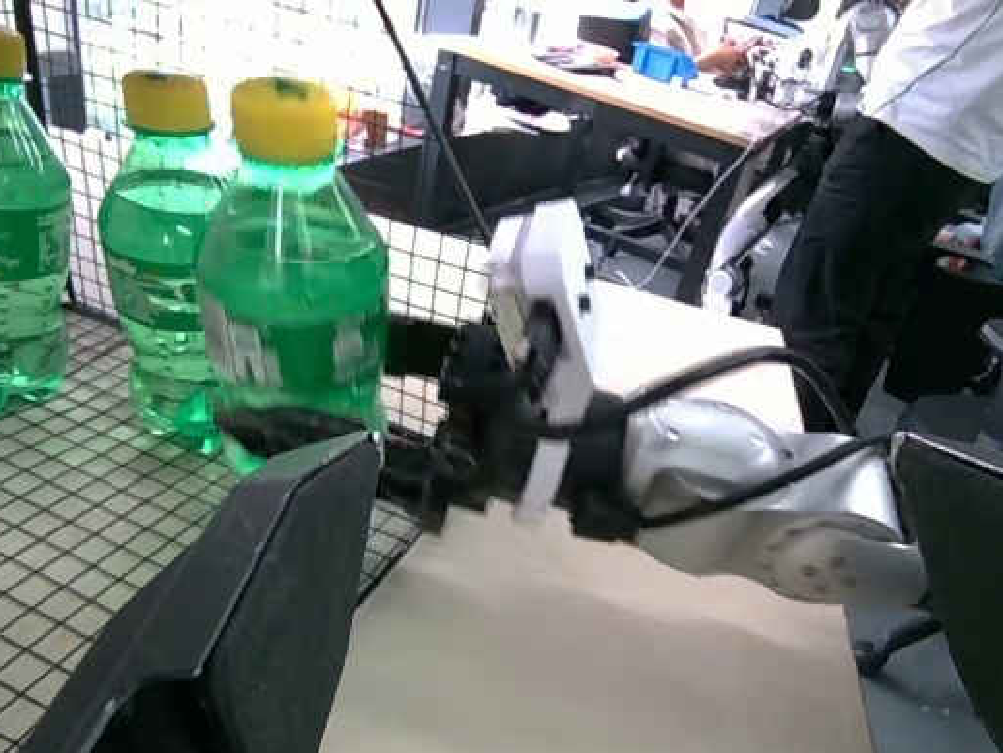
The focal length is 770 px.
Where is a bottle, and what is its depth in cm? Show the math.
Position in the image: (10, 175)
Endpoints: (14, 31), (14, 393)
Apparent size = 393 − 31 = 362 px
True size ≈ 15.3 cm
Depth = focal length × true size / apparent size = 770 × 15.3 / 362 = 32.5 cm
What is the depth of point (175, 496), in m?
0.332
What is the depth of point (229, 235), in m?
0.263
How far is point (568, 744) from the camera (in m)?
0.275
